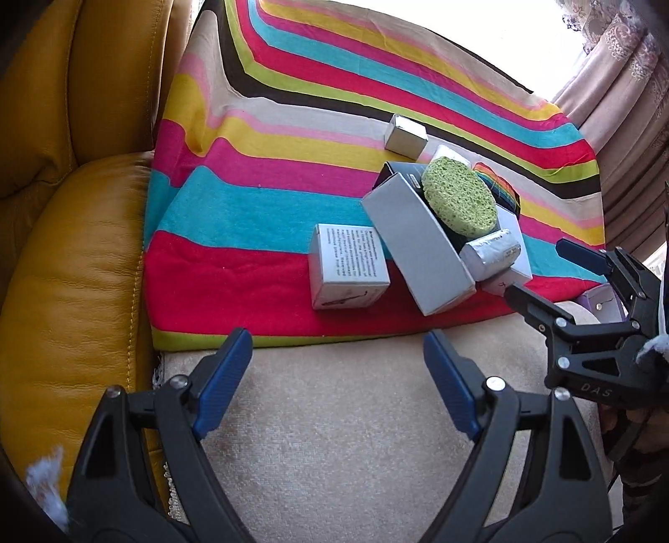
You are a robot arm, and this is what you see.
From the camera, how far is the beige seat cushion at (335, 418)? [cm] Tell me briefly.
Looking through the camera, the beige seat cushion at (335, 418) is about 12.6 cm away.
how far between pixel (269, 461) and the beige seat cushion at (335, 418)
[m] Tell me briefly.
The 3D distance between pixel (269, 461) and the beige seat cushion at (335, 418) comes to 0.045 m.
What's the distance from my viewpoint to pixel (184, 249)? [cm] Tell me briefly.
The distance between the lens and pixel (184, 249) is 15.6 cm.
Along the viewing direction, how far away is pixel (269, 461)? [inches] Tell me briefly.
The camera is separated from pixel (269, 461) by 4.0 in.
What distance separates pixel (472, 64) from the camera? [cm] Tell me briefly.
The distance between the lens and pixel (472, 64) is 45.1 cm.
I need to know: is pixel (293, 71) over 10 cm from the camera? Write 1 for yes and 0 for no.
1
